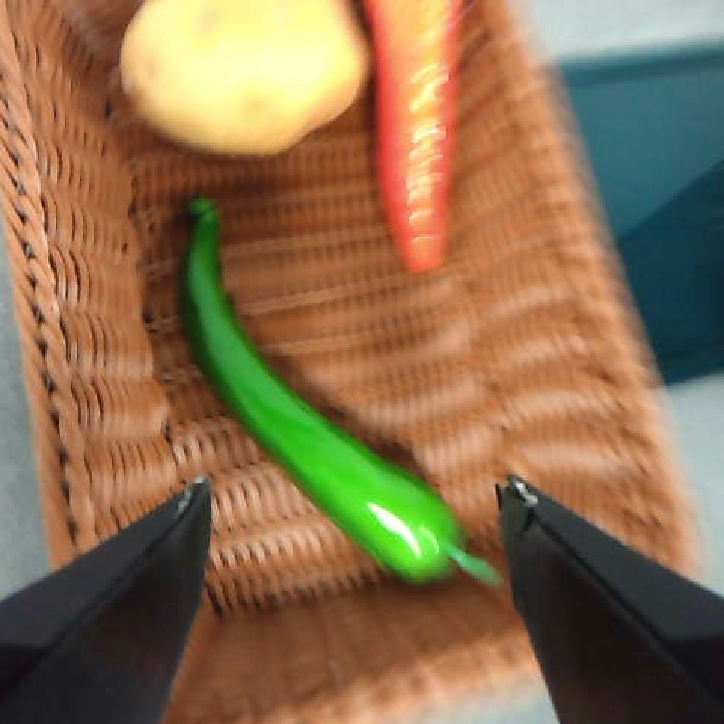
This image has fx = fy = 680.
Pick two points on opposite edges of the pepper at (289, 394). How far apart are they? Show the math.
Actual span ≈ 15.1 cm
Edge pixels: (186, 261), (432, 579)
Span in the image = √((432 - 186)² + (579 - 261)²) = 402 px
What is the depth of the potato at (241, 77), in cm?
25.5
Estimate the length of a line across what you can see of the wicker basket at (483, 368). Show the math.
Actual span ≈ 20.2 cm
Edge pixels: (26, 382), (624, 298)
Span in the image = √((624 - 26)² + (382 - 298)²) = 604 px
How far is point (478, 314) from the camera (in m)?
0.285
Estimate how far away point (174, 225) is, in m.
0.279
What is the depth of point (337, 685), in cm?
20.0
